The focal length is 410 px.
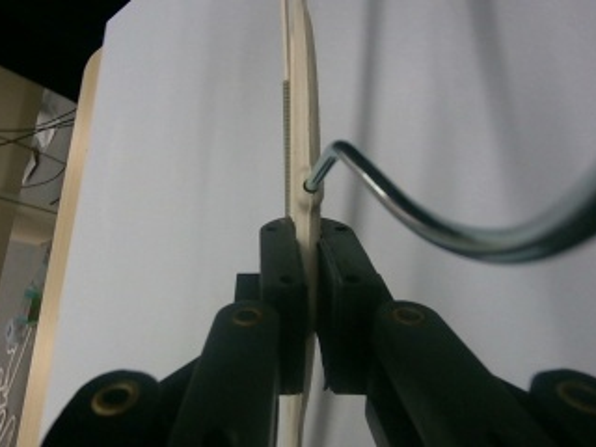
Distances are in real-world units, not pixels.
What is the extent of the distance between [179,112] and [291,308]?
1.100 feet

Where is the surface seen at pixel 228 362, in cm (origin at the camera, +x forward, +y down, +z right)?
(6.2, 2.1, -1.1)

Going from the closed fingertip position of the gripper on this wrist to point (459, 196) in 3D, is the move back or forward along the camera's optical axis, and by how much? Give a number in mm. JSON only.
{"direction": "forward", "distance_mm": 95}

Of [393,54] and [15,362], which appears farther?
[15,362]

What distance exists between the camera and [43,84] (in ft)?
3.822

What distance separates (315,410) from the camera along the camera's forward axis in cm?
22.1

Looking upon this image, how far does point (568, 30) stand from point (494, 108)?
0.046m

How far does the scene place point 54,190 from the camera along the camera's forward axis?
1858 millimetres

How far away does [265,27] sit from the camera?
332 millimetres

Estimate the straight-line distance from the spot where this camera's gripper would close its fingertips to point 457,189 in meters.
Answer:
0.127

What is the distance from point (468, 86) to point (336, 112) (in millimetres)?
81

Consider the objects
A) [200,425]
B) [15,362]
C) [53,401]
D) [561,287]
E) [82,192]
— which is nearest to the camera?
[200,425]

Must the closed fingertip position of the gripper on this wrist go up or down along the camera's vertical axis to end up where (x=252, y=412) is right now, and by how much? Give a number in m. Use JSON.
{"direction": "down", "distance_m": 0.017}

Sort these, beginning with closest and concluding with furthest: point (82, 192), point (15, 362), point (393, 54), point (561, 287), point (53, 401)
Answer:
point (561, 287) < point (393, 54) < point (53, 401) < point (82, 192) < point (15, 362)

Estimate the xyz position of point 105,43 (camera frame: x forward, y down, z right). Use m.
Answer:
(0.512, -0.236, -0.254)

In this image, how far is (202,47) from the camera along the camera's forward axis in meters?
0.378

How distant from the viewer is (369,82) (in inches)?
10.16

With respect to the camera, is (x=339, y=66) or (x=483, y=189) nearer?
(x=483, y=189)

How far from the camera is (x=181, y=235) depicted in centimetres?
32.7

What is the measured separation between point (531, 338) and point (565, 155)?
0.269 ft

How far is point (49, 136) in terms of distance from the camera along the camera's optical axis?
5.103 ft

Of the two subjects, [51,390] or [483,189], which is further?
[51,390]

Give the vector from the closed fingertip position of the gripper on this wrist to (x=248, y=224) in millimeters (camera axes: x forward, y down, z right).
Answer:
(173, -7, -37)

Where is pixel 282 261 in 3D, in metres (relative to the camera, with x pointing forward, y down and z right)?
(0.090, 0.009, -0.004)

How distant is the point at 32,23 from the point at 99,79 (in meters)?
0.874

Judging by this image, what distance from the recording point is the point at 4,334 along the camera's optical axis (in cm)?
189.3

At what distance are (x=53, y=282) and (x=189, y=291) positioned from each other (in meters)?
0.279
